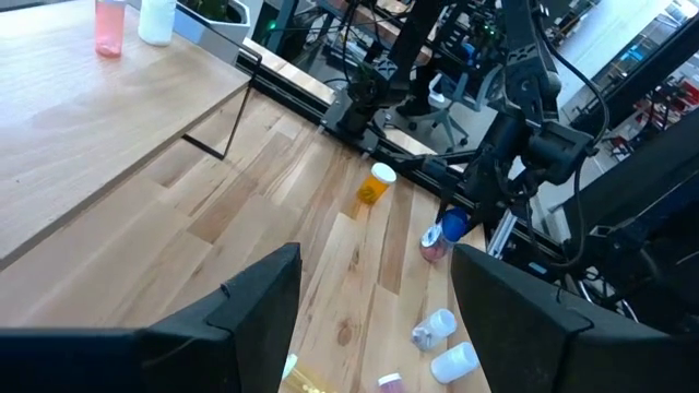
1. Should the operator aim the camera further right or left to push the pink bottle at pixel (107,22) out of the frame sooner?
Right.
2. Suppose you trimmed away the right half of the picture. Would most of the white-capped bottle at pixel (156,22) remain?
Yes.
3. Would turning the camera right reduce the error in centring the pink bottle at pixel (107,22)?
No.
